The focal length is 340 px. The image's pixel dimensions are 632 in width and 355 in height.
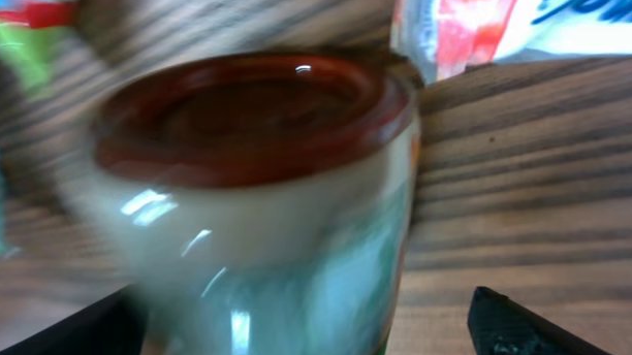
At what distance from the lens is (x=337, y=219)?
0.095 m

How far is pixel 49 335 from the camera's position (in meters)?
0.062

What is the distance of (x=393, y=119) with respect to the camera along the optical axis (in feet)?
0.303

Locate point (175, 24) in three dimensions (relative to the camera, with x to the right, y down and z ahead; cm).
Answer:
(-4.3, -4.7, 10.1)

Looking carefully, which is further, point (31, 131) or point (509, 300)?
point (31, 131)

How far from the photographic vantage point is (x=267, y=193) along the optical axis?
9.2 centimetres

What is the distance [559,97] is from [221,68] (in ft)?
0.301

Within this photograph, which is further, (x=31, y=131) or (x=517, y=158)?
(x=31, y=131)

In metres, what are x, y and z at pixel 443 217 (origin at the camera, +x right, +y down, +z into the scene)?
(0.042, 0.013, 0.111)

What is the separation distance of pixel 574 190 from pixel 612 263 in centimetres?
3.1

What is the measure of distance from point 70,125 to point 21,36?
0.199 ft

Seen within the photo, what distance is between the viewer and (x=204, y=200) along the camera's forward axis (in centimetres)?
9.5

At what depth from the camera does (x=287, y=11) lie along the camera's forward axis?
3.56 inches

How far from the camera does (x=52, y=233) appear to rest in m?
0.194

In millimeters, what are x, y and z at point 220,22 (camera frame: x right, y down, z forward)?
(-28, -46, 97)

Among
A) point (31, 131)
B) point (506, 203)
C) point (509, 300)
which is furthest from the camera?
point (31, 131)

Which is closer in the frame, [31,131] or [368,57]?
[368,57]

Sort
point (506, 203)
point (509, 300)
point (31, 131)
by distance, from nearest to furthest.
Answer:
point (509, 300)
point (506, 203)
point (31, 131)

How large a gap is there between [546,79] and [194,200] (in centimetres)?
9.7

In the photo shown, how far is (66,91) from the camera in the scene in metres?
0.129

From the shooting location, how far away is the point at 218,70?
10.2 cm

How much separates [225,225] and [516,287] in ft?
0.336

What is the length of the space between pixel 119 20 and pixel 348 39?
75mm
